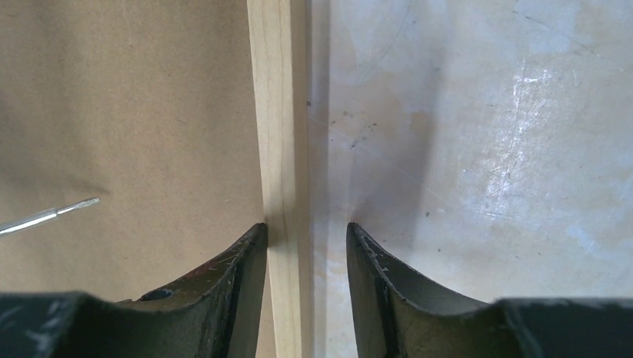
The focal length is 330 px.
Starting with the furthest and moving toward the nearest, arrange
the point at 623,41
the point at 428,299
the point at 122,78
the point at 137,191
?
the point at 137,191 → the point at 122,78 → the point at 623,41 → the point at 428,299

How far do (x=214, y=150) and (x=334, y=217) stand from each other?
61 millimetres

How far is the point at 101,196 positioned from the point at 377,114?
153mm

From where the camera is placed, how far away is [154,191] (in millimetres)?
165

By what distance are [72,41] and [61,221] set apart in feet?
0.375

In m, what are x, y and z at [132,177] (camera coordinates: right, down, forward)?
(-0.092, -0.001, 0.166)

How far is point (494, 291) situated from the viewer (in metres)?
0.142

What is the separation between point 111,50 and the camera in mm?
139

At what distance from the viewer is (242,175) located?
0.482 ft

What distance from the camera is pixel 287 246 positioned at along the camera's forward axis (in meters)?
0.149

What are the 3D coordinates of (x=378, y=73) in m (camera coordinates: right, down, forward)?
(0.022, -0.038, 0.119)

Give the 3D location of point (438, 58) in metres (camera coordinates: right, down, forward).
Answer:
(0.041, -0.041, 0.112)

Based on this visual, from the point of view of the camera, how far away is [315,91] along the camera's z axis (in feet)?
0.423

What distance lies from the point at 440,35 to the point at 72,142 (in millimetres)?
178

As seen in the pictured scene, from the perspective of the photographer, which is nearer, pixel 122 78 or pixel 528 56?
pixel 528 56

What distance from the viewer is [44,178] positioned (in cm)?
18.9

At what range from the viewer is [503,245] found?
0.433 feet

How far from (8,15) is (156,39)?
0.263ft

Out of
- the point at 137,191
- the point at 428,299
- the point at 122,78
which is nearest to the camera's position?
the point at 428,299

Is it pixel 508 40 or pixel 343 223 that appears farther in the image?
pixel 343 223

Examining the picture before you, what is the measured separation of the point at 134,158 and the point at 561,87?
17.6 cm

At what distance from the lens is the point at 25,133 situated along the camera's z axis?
17.7 centimetres
